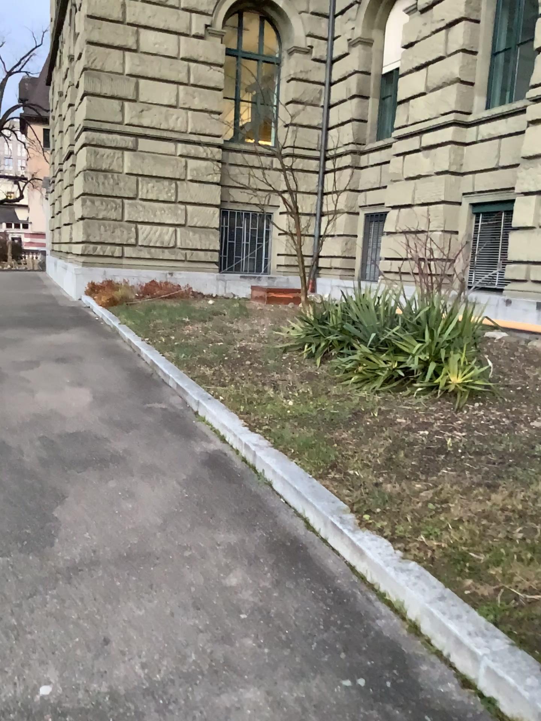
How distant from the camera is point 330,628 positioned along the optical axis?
6.95 ft

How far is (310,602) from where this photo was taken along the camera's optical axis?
2.27 meters

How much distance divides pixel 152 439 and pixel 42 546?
4.84 feet

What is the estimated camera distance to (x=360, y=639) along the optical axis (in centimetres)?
206

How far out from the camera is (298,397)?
15.7 feet

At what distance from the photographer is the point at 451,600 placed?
2109 millimetres

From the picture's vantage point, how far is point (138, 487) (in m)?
3.26

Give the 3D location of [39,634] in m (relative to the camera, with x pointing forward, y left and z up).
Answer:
(2.01, 0.78, -0.95)

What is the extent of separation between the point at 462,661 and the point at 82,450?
8.59ft

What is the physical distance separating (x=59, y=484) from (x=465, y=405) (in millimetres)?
2955

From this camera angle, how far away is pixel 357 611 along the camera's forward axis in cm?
222

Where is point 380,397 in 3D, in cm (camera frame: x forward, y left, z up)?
(478, -89, -36)

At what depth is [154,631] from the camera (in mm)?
2059

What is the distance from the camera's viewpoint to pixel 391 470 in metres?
3.23

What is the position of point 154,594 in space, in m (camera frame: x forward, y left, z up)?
(2.28, 0.44, -0.92)

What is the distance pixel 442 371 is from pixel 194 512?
9.16 ft

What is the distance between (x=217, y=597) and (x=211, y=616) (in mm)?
127

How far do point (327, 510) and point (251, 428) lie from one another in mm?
1330
